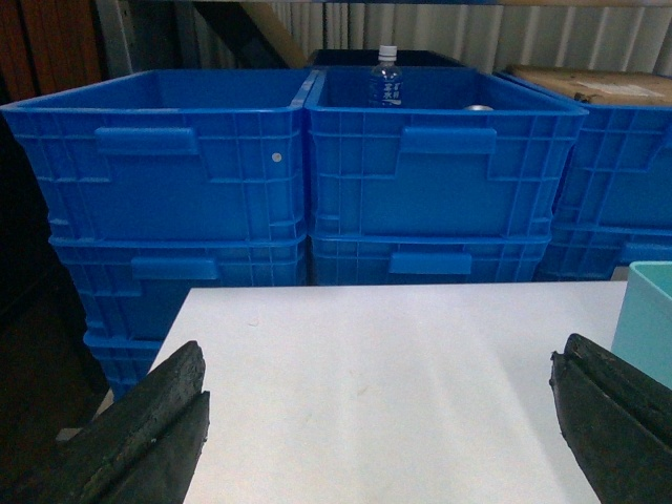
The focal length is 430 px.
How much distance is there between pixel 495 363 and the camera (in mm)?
423

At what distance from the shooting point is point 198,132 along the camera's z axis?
1.465 feet

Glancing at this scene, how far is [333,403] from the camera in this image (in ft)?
1.237

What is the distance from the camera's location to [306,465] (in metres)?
0.324

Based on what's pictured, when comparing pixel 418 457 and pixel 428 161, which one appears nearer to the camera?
pixel 418 457

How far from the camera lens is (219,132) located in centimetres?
44.7

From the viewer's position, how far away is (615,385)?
8.2 cm

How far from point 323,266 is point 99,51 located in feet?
2.173

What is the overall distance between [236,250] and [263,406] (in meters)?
0.213

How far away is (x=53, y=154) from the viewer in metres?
0.459

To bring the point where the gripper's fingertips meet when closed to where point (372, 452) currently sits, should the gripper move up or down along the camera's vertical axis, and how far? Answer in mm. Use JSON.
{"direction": "down", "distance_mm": 128}

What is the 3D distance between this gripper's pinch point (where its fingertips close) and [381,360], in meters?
0.336

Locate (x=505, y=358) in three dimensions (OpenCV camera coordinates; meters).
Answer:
(0.165, 0.099, 0.429)

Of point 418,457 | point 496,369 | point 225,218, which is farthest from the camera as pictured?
point 225,218

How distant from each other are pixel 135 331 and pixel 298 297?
0.817ft

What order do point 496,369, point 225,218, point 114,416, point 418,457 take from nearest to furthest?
point 114,416 < point 418,457 < point 496,369 < point 225,218

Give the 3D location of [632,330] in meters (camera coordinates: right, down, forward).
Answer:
(0.261, 0.062, 0.378)

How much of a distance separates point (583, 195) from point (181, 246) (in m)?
0.520

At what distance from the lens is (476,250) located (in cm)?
54.9

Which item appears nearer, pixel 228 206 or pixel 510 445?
pixel 510 445

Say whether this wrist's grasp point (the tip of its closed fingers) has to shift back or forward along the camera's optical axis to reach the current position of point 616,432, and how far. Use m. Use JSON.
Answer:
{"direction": "back", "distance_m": 0.022}

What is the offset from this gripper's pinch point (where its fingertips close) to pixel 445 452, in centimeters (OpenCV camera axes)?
(7.3, 12.9, 23.4)

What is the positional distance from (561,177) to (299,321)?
394 millimetres

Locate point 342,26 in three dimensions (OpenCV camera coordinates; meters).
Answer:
(-0.001, -0.986, 1.767)

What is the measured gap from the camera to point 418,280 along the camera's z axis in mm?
565

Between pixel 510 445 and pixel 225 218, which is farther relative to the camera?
pixel 225 218

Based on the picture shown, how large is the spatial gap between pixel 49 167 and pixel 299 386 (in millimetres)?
366
